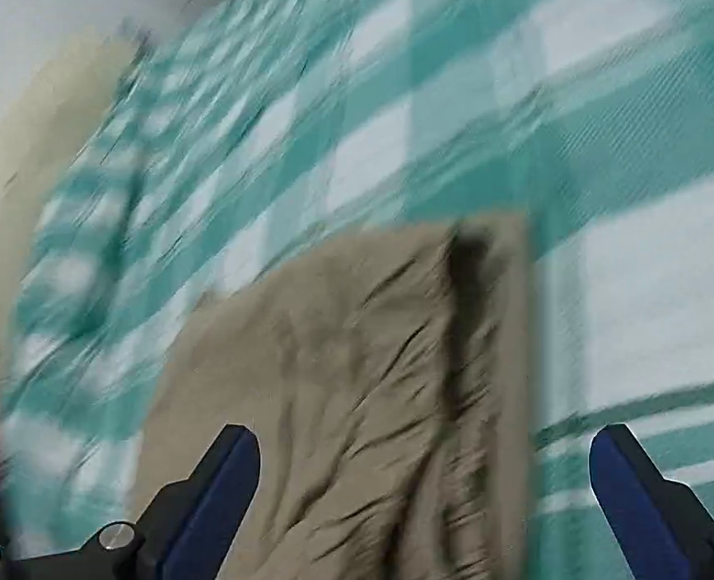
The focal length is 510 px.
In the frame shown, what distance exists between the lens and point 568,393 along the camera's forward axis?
0.15 metres

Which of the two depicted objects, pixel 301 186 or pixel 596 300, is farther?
pixel 301 186

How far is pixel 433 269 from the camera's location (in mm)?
184

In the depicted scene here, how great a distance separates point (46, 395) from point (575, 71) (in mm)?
832

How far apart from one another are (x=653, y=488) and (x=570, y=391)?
7.5 cm

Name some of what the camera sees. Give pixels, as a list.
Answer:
- gathered waistband (413, 389)

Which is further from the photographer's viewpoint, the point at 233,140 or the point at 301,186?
the point at 233,140

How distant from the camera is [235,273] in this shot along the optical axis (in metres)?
0.45

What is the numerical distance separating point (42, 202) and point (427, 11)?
4.174 ft

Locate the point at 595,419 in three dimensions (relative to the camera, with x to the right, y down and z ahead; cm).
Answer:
(7.0, 3.9, 13.6)

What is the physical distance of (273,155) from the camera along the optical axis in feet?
1.61

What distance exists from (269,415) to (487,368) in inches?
4.09

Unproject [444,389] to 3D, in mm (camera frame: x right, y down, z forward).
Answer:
(29, 34, 167)

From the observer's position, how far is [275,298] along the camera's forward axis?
0.24m

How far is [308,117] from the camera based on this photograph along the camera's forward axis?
45.9 cm

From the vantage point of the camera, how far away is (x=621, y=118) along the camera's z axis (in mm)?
178

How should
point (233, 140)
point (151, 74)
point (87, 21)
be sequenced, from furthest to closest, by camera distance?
point (87, 21)
point (151, 74)
point (233, 140)

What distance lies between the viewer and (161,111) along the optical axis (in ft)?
3.92
